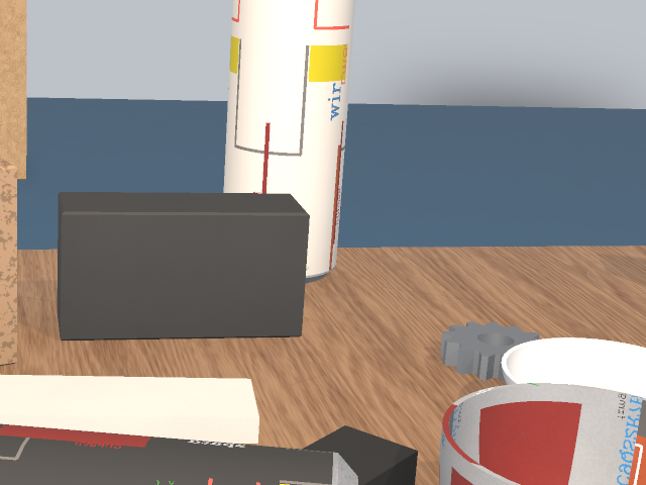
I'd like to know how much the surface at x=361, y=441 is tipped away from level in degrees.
about 0°
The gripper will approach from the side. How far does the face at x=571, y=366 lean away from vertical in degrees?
about 37°
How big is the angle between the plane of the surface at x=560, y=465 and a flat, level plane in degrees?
about 79°
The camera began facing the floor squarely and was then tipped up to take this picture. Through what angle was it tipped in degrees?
about 74°
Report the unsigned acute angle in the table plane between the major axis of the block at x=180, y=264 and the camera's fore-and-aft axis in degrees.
about 75°
